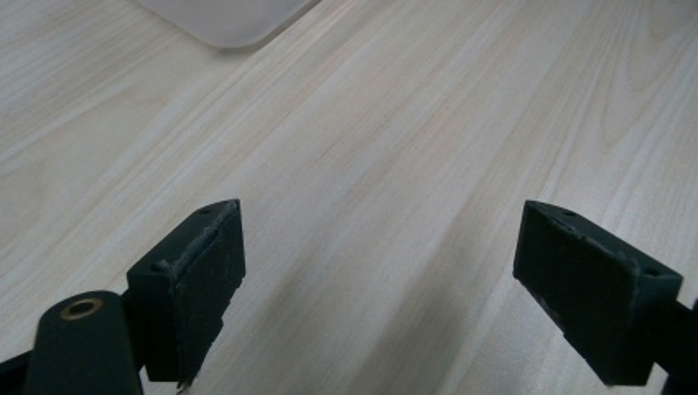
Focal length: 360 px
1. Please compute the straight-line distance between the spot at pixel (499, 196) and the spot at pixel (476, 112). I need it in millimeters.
About 42 mm
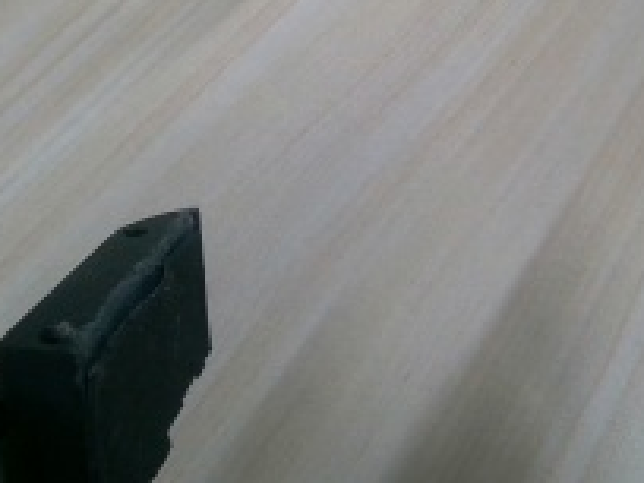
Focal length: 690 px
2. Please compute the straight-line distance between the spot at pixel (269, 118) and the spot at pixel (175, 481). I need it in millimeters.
About 78 mm
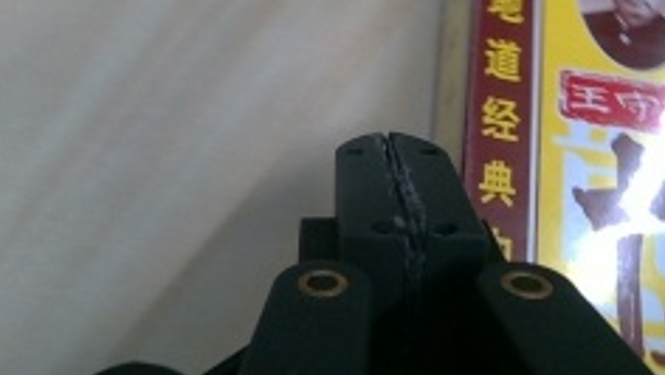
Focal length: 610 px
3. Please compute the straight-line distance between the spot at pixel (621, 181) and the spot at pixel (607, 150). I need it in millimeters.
About 6 mm
